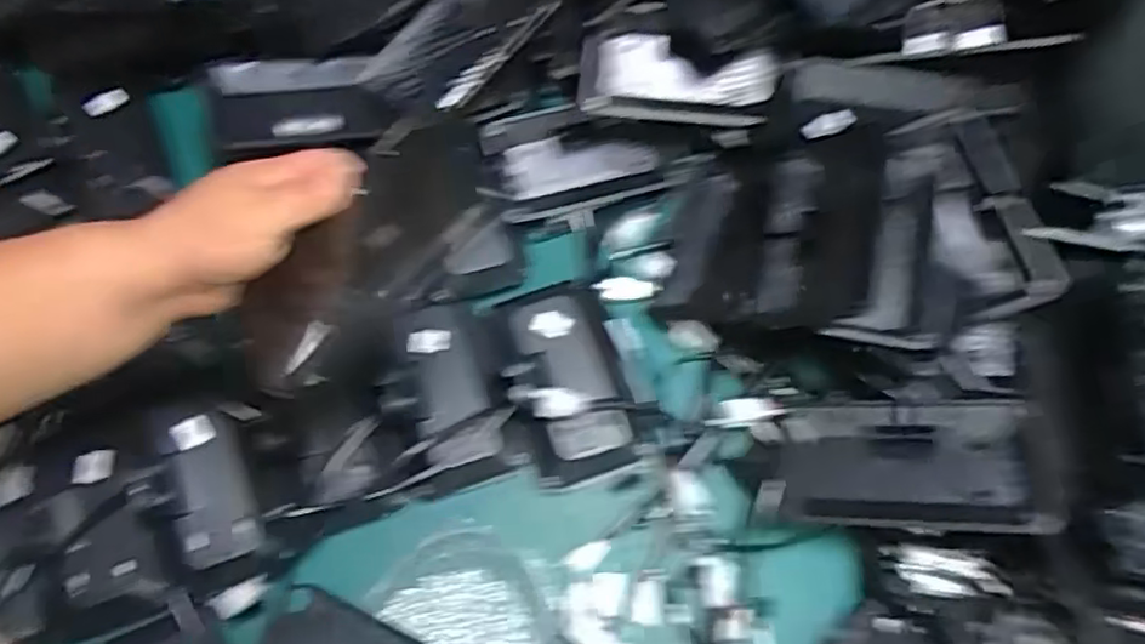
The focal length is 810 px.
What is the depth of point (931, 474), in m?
0.545
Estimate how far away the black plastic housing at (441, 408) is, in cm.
62.3
